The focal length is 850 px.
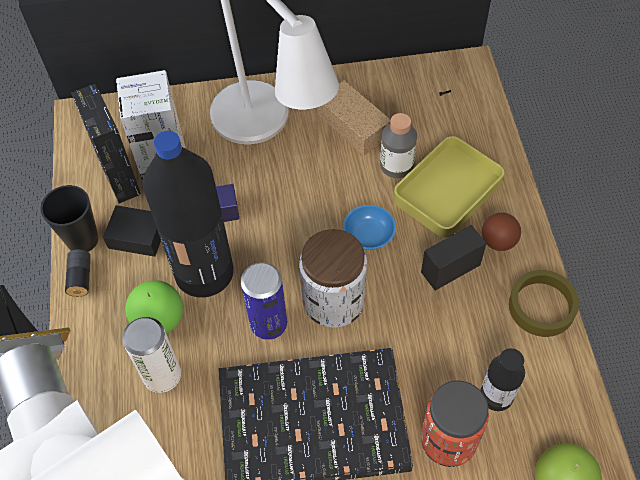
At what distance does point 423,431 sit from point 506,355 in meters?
0.14

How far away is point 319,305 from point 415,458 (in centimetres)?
23.6

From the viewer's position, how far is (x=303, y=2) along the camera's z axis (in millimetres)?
1409

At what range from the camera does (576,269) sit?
214.6 centimetres

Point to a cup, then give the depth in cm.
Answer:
(67, 211), 126.4 cm

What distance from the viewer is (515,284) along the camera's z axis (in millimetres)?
1207

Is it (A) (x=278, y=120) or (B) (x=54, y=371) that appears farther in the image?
(A) (x=278, y=120)

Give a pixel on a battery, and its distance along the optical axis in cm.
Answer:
(77, 273), 122.3 cm

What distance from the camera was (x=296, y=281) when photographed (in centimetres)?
124.5

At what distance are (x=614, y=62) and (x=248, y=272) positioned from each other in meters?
1.79

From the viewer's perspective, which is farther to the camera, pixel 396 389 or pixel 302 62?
pixel 396 389

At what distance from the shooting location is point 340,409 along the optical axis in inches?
43.80

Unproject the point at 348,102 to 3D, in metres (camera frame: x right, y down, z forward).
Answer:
(0.046, -0.220, 1.364)

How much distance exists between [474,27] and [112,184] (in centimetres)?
69.8

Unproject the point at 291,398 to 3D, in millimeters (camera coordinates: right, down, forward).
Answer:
(-37, 208, 1122)

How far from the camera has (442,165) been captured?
134.3 centimetres

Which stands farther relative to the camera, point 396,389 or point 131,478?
point 396,389

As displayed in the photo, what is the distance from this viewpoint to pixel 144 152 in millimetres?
1238

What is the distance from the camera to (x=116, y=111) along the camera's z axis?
142.0 cm
